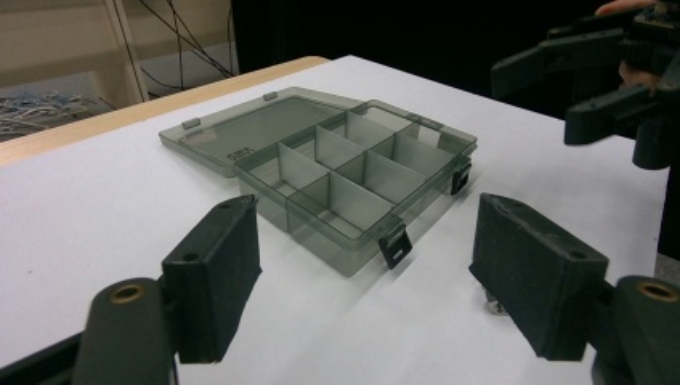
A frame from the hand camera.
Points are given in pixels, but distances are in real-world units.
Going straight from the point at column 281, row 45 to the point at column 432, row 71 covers 649 millimetres.
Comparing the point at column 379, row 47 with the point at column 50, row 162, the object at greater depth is the point at column 379, row 47.
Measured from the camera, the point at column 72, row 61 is 1161 millimetres away.
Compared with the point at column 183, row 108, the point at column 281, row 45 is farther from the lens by 860 millimetres.
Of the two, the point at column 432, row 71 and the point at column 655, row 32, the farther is the point at column 432, row 71.
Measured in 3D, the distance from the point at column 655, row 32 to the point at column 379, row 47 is 984 millimetres.
